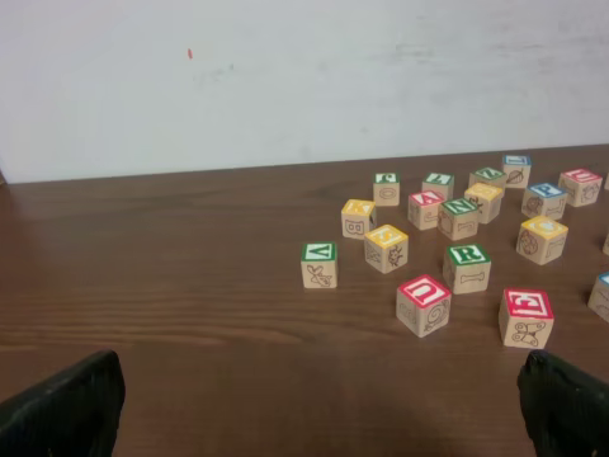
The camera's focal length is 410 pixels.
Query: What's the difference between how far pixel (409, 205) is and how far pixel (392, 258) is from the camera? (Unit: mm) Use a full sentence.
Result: Measured from the camera, pixel (409, 205) sits behind pixel (392, 258) by 70 mm.
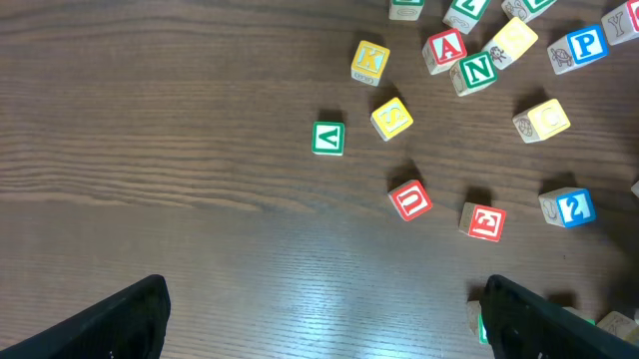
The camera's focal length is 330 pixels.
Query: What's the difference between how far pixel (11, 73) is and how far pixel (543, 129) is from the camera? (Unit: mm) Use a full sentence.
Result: Measured from the camera, pixel (11, 73) sits behind pixel (543, 129) by 84 mm.
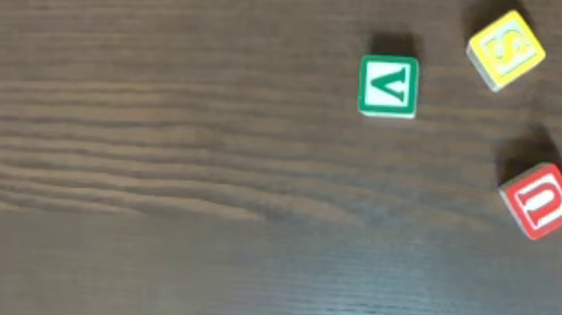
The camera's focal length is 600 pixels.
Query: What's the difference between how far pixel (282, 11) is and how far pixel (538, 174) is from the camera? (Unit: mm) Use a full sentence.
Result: Measured from the camera, pixel (282, 11) sits behind pixel (538, 174) by 66 mm.
